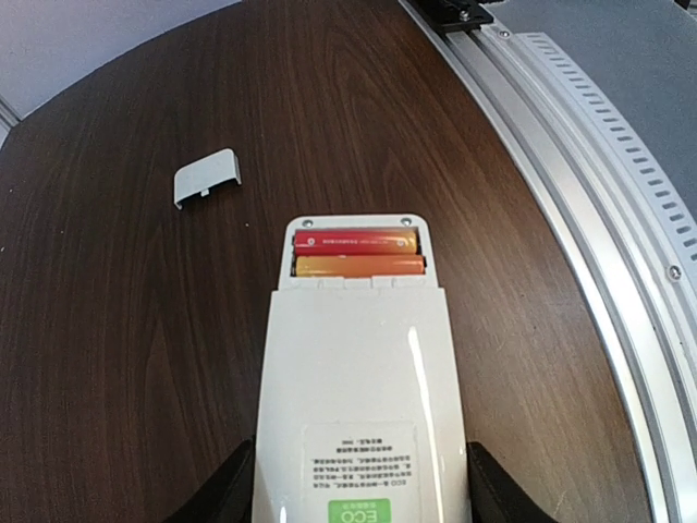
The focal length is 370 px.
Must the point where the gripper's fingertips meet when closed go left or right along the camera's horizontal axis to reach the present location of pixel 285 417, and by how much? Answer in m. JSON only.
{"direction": "left", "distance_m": 0.020}

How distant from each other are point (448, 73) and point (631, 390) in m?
0.285

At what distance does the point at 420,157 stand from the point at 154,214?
0.707 ft

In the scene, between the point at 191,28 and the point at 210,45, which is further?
the point at 191,28

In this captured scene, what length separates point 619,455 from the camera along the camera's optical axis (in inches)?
6.03

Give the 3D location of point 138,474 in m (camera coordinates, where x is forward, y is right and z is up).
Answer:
(0.184, -0.142, -0.131)

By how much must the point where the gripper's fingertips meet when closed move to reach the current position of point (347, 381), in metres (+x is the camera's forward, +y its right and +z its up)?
(0.002, -0.004, 0.024)

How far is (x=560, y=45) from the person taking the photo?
0.953 feet

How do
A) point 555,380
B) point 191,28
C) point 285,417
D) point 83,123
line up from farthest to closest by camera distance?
1. point 191,28
2. point 83,123
3. point 555,380
4. point 285,417

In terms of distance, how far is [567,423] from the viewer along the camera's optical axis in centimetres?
16.7

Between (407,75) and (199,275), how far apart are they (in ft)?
0.786

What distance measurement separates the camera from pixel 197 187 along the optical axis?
0.256m

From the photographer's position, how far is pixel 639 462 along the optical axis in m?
0.148

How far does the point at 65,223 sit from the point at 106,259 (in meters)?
0.096

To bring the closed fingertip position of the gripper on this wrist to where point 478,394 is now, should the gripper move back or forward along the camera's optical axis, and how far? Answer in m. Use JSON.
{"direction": "forward", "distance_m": 0.089}

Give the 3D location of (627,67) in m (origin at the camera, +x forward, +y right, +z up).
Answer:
(0.270, 0.282, 0.214)

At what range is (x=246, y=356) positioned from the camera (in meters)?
0.209

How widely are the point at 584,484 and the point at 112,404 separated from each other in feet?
0.986

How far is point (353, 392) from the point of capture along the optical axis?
0.306 ft

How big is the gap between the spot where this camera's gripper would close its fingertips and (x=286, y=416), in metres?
0.025

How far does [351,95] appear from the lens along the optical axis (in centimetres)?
28.8

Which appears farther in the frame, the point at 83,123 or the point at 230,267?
the point at 83,123

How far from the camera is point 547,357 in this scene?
184 mm

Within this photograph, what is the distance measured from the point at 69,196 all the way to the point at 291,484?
0.392m

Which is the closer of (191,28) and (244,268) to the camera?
(244,268)

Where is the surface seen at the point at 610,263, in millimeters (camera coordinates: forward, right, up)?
(199, 163, 6)

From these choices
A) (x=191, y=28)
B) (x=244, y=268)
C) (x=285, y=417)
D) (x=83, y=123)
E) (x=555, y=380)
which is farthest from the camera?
(x=191, y=28)
